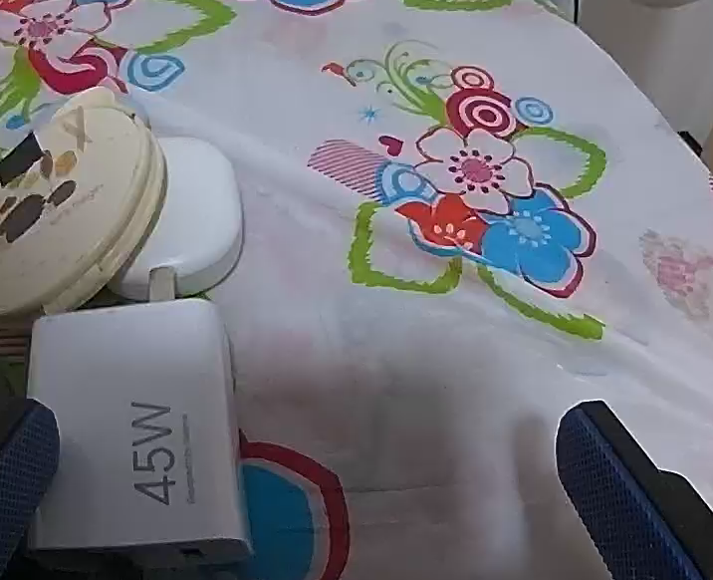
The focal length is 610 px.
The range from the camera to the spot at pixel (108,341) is 13 cm.
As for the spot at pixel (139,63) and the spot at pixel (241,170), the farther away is the spot at pixel (139,63).
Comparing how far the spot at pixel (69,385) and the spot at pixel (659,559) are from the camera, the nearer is the spot at pixel (659,559).
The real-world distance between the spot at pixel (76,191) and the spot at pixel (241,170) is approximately 6 cm.
